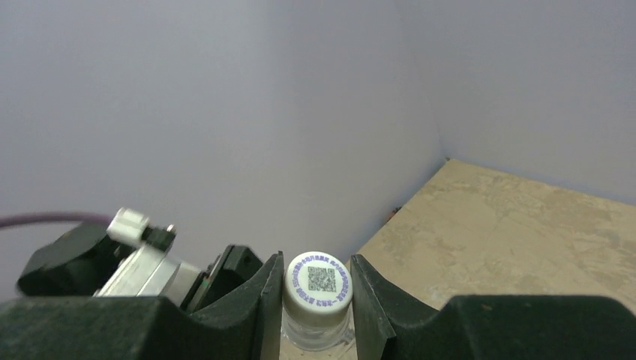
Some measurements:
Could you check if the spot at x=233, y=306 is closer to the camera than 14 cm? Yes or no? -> yes
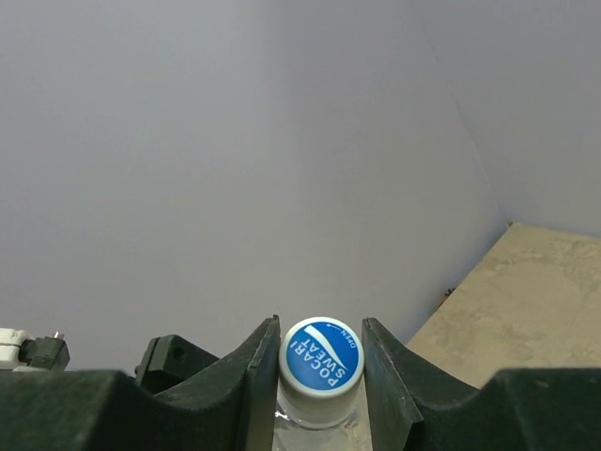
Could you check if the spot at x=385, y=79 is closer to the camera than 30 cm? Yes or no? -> no
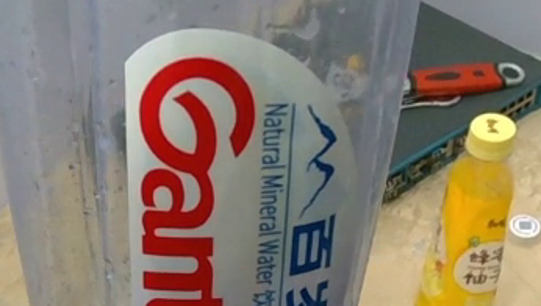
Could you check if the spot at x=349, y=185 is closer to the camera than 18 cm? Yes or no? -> yes
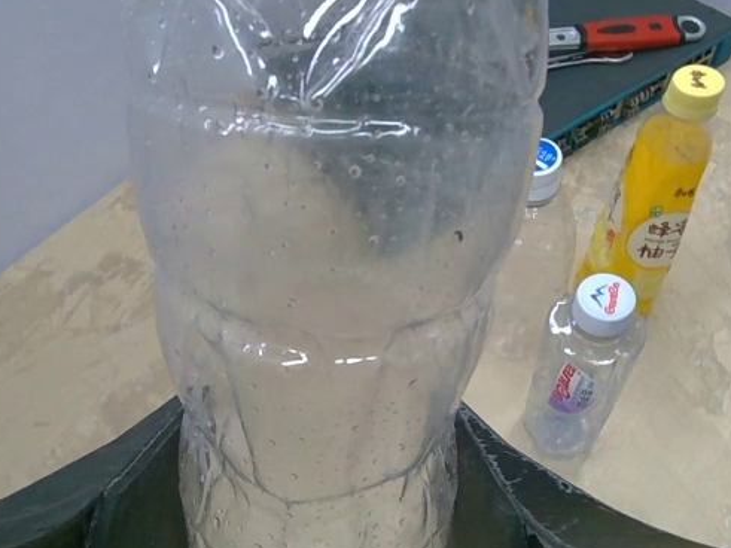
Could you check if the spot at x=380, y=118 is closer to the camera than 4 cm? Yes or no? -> no
